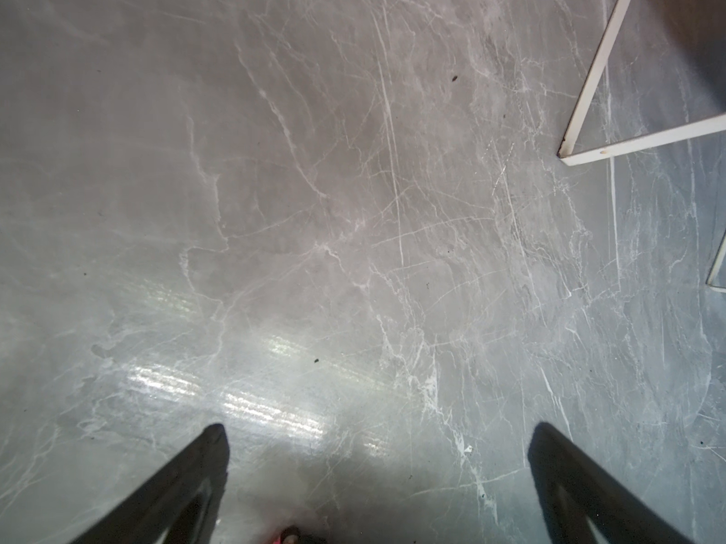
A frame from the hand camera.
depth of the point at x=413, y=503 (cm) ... 23.9
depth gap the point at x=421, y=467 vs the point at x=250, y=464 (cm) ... 4.2
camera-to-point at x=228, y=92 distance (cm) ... 16.4
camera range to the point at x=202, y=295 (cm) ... 17.3
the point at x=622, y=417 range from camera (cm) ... 31.4
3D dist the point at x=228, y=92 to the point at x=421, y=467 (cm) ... 26.5
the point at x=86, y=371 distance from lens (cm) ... 16.2
